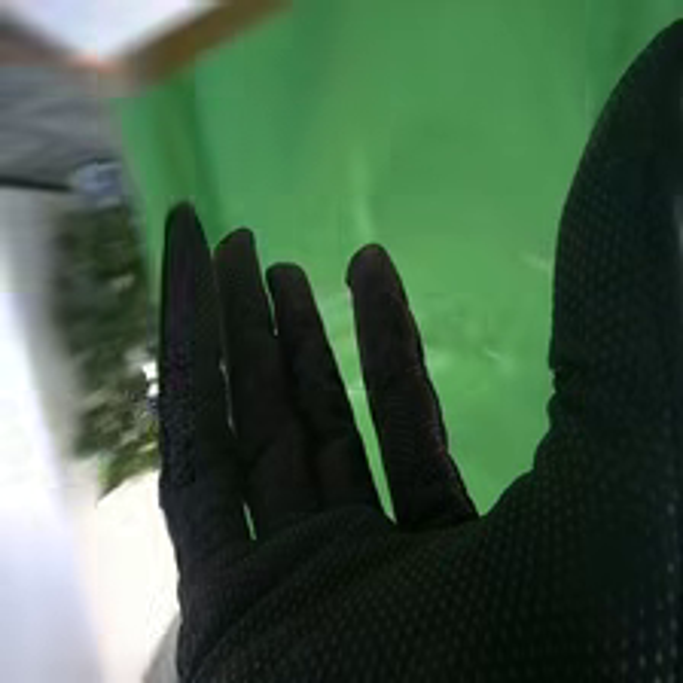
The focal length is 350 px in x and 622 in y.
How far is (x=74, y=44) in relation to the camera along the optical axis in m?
0.291
